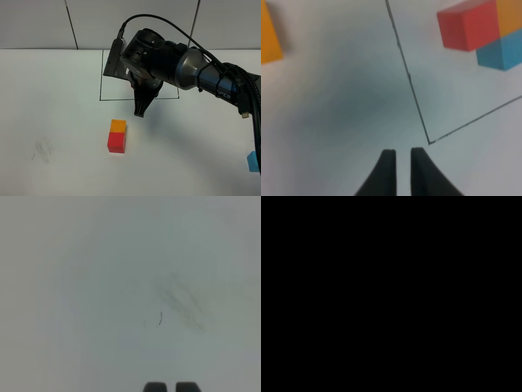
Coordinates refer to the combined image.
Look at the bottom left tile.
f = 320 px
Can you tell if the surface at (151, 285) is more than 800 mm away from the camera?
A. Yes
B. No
B
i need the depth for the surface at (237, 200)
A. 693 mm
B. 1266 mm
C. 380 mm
C
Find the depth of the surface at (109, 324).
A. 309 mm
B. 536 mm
A
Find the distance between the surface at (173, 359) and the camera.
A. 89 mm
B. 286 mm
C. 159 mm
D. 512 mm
B
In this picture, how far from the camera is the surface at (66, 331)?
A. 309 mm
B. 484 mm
A
